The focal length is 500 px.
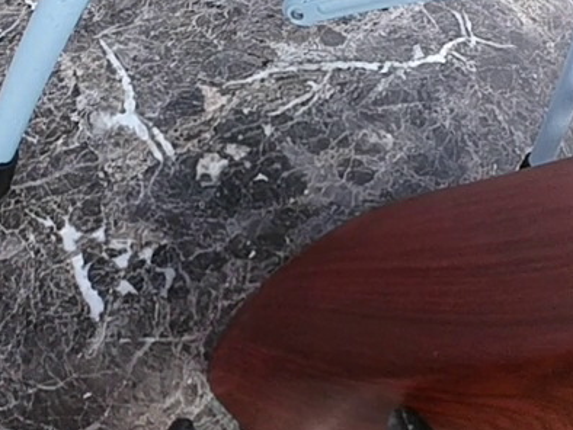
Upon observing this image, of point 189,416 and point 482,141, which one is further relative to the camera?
point 482,141

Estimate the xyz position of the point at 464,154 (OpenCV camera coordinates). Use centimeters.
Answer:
(10.0, -3.3, 26.7)

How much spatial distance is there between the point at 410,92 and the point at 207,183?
133mm

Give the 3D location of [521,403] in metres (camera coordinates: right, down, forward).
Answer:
(0.041, 0.034, 0.077)

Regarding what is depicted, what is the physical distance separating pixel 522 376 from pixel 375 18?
258 mm

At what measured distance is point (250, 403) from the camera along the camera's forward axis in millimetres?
152

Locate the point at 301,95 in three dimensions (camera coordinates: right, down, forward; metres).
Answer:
(0.008, -0.059, 0.242)

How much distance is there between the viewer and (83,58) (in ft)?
0.685

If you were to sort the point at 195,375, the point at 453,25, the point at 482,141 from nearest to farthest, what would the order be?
the point at 195,375 < the point at 482,141 < the point at 453,25

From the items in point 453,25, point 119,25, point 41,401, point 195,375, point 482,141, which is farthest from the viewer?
point 453,25

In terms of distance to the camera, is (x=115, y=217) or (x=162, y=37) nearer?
(x=115, y=217)

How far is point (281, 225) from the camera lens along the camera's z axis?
0.213 m

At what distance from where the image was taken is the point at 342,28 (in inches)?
10.69

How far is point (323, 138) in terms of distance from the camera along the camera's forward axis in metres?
0.238

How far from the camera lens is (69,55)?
8.17 inches

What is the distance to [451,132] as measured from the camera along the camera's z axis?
0.885 ft

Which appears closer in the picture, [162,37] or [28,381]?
[28,381]

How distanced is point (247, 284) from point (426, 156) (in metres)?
0.122

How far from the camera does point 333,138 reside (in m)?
0.239

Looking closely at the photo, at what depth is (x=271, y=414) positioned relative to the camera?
14.6 centimetres

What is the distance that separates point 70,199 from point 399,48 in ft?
0.668

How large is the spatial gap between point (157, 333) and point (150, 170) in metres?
0.067

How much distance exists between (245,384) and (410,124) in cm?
17.1
